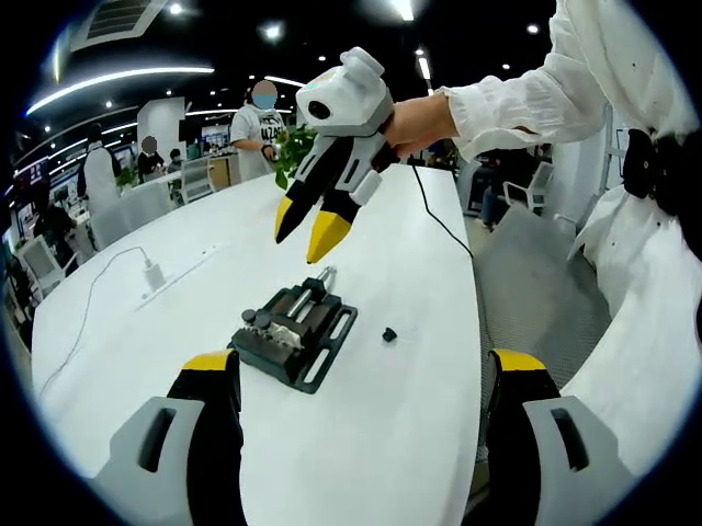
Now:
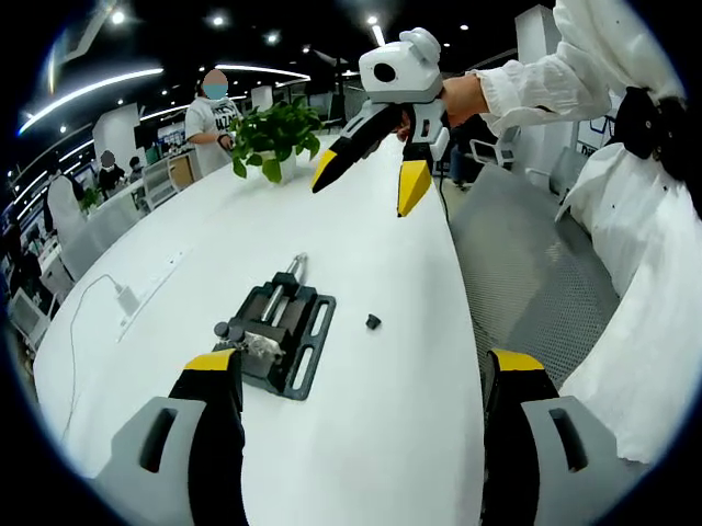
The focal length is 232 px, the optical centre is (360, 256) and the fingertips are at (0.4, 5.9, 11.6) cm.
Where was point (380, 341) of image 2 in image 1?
[394, 353]
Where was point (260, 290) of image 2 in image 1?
[288, 292]
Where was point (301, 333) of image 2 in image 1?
[320, 335]
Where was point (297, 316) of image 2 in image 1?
[321, 318]
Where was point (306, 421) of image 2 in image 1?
[313, 415]
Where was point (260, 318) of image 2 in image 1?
[286, 313]
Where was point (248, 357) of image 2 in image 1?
[268, 344]
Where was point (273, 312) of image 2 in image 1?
[299, 311]
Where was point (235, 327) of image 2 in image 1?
[262, 316]
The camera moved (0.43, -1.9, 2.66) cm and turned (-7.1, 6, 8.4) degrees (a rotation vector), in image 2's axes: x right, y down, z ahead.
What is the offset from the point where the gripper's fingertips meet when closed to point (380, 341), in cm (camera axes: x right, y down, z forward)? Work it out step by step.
Same point in image 1: (394, 353)
Lens distortion: too large to triangulate
Depth ≈ 26.6 cm
Right of the camera ≈ 2.4 cm
Down from the camera ≈ 10.3 cm
Offset = (right, down, depth) − fingertips = (2.4, 10.3, 26.6) − (0.4, 5.9, 11.6) = (2.0, 4.4, 15.0) cm
Would the fingertips close on that exact spot? no
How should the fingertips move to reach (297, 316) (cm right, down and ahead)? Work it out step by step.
Same point in image 1: (321, 318)
Lens distortion: small
Without the rotation = (321, 318) rotated by (7.1, -6, -8.4) degrees = (304, 296)
Parallax in y = 296 − 316 = -20 px
Pixels from centre = 296 − 256 = 40 px
Depth = (focal length × move down − pixels from centre × move ahead) ÷ parallax = (232 × (-1.9) − 40 × 2.66) ÷ (-20) = (-440.8 − 106.4) ÷ (-20) = -547.2 ÷ (-20) = 27.4 cm
Right of the camera ≈ -7.8 cm
Down from the camera ≈ 7.4 cm
Offset = (right, down, depth) − fingertips = (-7.8, 7.4, 27.4) − (0.4, 5.9, 11.6) = (-8.2, 1.5, 15.8) cm
Would the fingertips close on that exact spot? no
